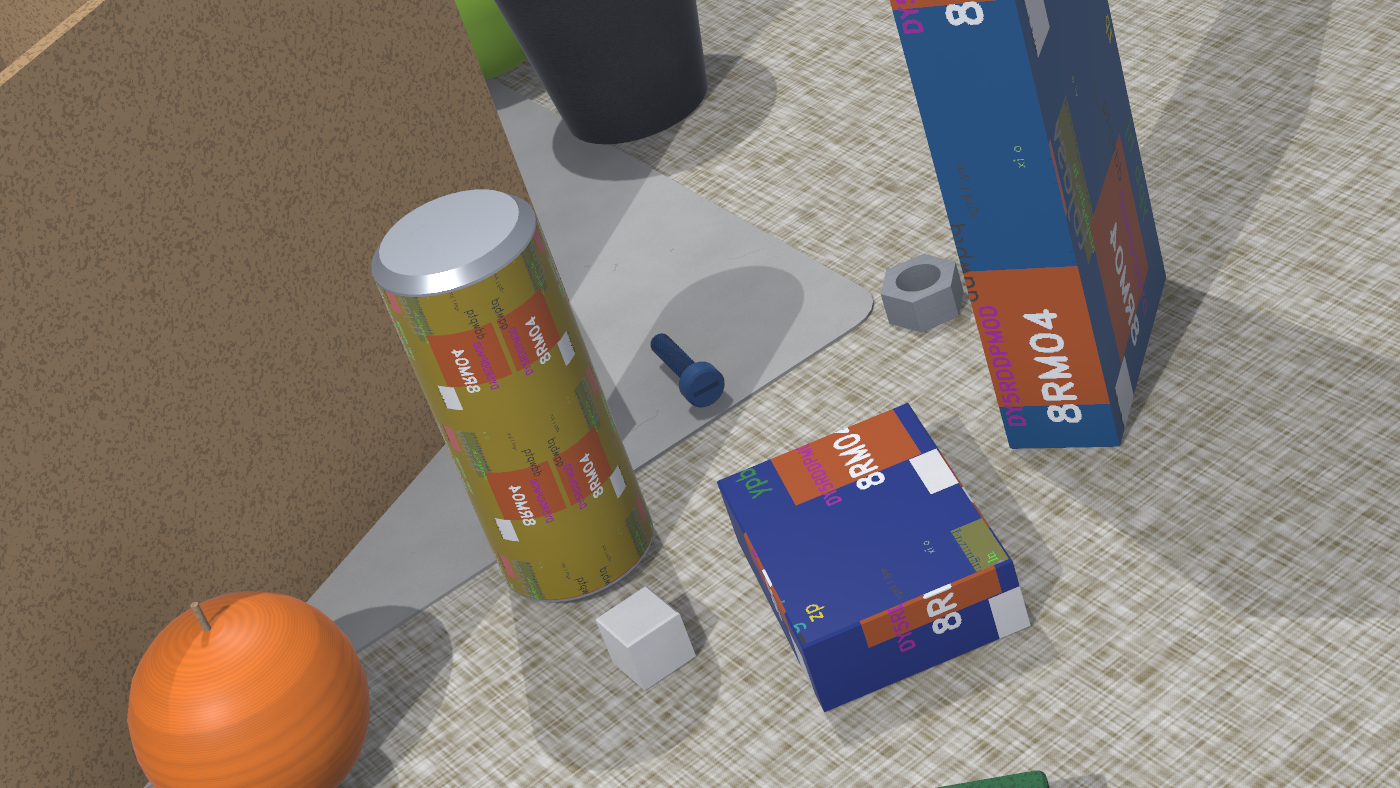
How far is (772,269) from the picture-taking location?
948 millimetres

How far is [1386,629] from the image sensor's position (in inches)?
28.08

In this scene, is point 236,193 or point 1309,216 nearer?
point 236,193

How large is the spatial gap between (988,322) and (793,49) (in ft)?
1.052

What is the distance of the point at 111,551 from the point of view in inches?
30.99

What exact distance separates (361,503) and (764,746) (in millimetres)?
205

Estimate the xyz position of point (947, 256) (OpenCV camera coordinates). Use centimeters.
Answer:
(9.1, -5.1, 92.4)

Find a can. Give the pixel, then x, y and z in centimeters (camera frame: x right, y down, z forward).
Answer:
(514, 393), at (-5.7, 0.0, 77.0)

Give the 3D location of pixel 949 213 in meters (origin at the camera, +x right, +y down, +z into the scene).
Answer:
(0.077, -0.055, 0.770)

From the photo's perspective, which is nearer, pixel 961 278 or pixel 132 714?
pixel 132 714

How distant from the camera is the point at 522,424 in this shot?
0.777 m

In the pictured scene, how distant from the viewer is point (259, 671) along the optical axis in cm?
74.2

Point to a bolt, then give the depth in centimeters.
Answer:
(691, 374), 88.2 centimeters

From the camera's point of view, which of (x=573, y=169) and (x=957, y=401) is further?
(x=573, y=169)

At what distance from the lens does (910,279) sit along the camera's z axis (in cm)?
90.4

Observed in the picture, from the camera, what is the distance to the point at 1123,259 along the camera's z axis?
821 mm

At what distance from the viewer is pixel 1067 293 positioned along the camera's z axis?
776 millimetres

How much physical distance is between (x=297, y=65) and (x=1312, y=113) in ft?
1.228

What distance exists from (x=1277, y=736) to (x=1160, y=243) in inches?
9.81
